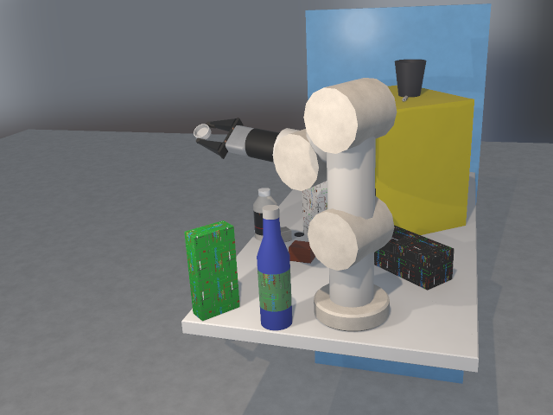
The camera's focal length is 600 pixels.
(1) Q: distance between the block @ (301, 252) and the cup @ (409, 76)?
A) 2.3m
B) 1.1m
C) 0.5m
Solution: C
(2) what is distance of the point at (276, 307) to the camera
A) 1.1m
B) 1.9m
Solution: A
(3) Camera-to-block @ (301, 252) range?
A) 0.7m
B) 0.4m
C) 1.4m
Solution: C
